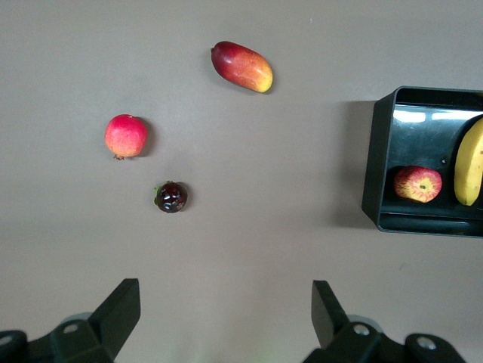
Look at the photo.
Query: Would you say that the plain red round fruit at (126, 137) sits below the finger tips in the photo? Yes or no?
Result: No
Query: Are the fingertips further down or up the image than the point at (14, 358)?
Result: Up
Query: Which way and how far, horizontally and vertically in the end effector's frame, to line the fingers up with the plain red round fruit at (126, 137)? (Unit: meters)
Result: left 0.203 / up 0.116
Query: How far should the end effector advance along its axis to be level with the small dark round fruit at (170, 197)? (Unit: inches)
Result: 15.5
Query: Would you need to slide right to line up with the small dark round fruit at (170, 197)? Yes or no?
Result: No
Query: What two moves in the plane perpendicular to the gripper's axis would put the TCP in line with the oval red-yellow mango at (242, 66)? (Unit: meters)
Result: right 0.007 / up 0.236
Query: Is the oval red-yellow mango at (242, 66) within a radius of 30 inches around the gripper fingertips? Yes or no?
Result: Yes
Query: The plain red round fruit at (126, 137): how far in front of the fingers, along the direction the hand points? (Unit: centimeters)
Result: 37.5
